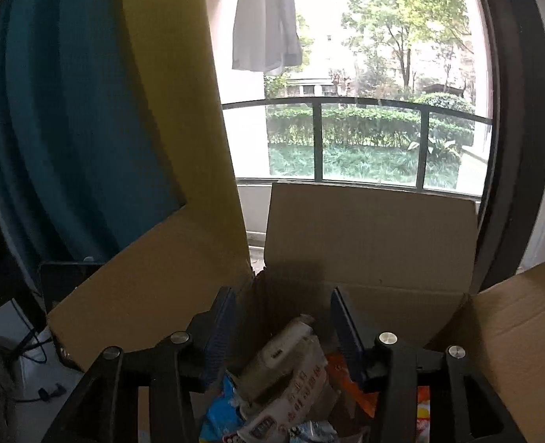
Q: As seen in the photo, which lies farther from the camera: the snacks at pixel x=287, y=396 or the cardboard box at pixel x=369, y=238? Tell me briefly.
A: I think the cardboard box.
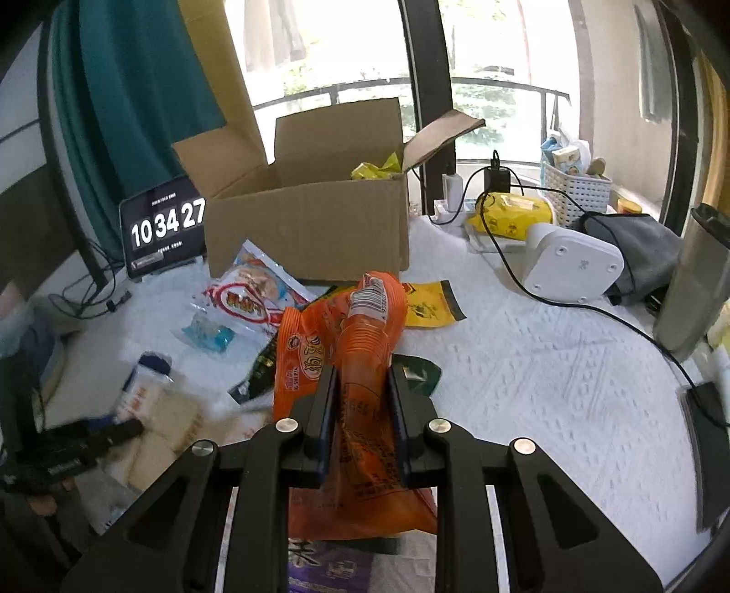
Q: As seen in the photo, which lies farther from the camera: the yellow packet at pixel x=430, y=306 or the orange snack bag at pixel x=361, y=347? Tell me briefly.
A: I think the yellow packet.
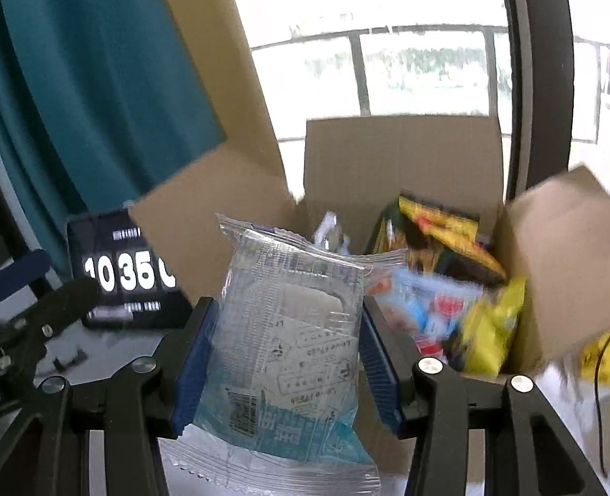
Q: As seen in the photo, which lies farther from the camera: the black tablet clock at pixel x=123, y=274 or the surface at x=37, y=299? Tell me briefly.
A: I think the surface at x=37, y=299.
